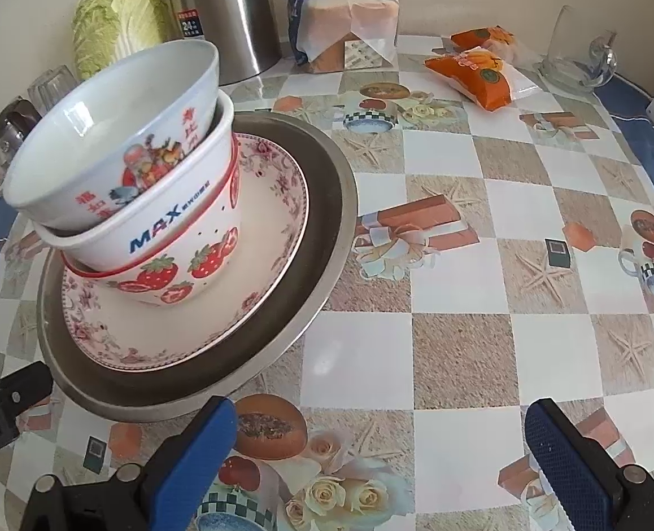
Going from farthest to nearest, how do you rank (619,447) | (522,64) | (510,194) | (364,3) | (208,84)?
(522,64) > (364,3) > (510,194) > (619,447) > (208,84)

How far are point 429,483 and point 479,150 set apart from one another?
27.2cm

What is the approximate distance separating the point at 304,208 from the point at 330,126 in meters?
0.17

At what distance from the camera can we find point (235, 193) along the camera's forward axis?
17.1 centimetres

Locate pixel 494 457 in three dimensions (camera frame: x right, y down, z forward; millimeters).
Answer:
(93, 109, 158)

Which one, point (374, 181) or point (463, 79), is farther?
point (463, 79)

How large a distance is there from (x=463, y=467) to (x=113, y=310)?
0.24 metres

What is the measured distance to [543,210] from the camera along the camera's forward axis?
0.24m

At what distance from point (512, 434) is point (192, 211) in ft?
0.68

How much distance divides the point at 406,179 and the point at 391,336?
13.3 centimetres

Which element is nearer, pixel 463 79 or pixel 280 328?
pixel 280 328

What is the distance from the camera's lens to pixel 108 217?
112mm

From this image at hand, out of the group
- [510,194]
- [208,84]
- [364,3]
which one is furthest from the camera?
[364,3]

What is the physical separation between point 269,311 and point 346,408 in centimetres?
7.5

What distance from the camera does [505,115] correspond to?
0.31 metres

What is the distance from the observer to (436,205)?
25.3 cm

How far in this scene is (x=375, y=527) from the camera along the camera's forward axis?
148mm

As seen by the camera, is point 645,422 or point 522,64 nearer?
point 645,422

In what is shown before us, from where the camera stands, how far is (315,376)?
198mm

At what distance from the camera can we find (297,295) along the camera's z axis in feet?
0.53

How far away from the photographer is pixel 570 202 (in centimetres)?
24.3

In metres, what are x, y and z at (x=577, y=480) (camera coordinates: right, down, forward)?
(0.060, 0.052, 0.056)

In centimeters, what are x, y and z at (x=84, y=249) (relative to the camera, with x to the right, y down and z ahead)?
(-9.6, -0.9, 11.2)
